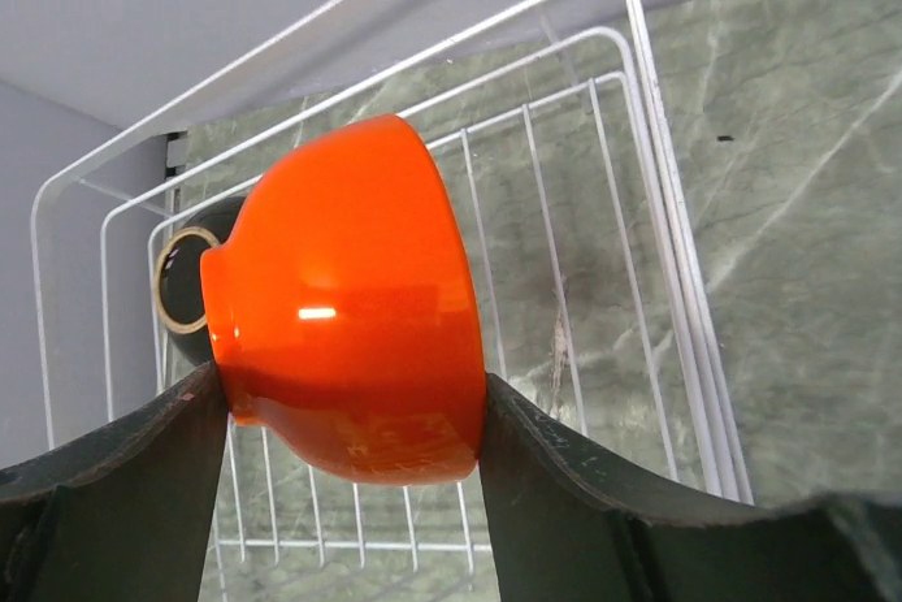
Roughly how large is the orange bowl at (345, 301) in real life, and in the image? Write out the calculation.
True size ≈ 8.6 cm
Edges: (297, 149), (388, 484)
Size in the image = √((388 − 297)² + (484 − 149)²) = 347 px
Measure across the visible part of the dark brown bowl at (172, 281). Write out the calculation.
True size ≈ 7.2 cm
Edges: (177, 349), (206, 208)
Size in the image = √((206 − 177)² + (349 − 208)²) = 144 px
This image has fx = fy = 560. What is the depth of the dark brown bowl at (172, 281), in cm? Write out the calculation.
Depth = focal length × true size / size in the image = 560 × 7.2 / 144 = 28.0 cm
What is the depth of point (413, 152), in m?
0.13
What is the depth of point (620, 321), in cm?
24.7
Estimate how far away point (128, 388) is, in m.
0.45
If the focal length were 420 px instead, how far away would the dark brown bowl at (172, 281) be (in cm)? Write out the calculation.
Depth = focal length × true size / size in the image = 420 × 7.2 / 144 = 21.0 cm
